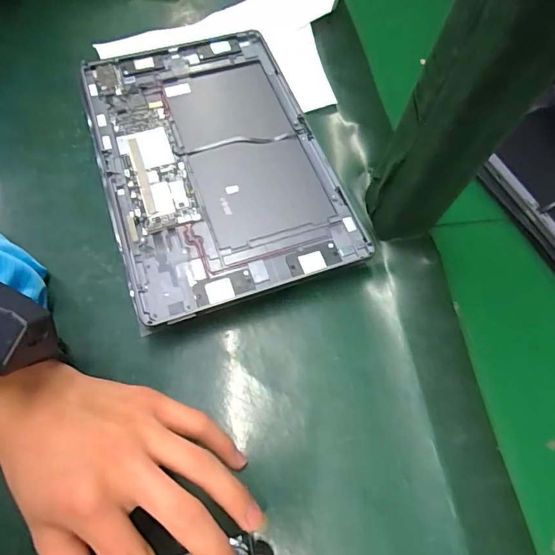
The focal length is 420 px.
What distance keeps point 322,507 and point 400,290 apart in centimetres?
15.4

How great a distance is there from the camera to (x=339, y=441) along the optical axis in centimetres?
26.8

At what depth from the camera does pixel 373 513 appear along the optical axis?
252mm

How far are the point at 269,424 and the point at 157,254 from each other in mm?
137

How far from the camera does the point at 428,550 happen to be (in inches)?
9.63

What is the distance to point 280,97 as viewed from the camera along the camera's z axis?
35.3cm

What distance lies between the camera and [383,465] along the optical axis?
262mm

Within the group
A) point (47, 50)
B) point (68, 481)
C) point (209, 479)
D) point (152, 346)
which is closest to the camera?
point (68, 481)

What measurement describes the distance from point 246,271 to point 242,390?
0.080 m

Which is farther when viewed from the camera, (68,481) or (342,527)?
(342,527)

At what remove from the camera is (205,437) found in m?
0.242

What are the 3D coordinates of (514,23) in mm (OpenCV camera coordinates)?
(93, -100, 165)

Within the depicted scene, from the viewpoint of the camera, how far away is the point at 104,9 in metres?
0.416

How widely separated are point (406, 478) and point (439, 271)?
0.144 meters

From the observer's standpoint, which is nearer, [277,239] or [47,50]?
[277,239]

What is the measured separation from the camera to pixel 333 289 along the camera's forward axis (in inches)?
12.31

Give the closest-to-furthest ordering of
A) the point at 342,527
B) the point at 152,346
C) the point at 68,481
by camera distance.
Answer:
the point at 68,481 → the point at 342,527 → the point at 152,346

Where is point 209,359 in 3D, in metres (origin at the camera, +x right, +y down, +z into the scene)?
(-0.047, 0.057, 0.288)

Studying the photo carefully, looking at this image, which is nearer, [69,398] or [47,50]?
[69,398]

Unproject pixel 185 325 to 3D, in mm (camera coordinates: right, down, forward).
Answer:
(-67, 35, 300)

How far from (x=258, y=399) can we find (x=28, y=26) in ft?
1.430

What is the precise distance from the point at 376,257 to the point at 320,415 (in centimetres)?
11.6

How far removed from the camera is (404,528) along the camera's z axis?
24.9 cm
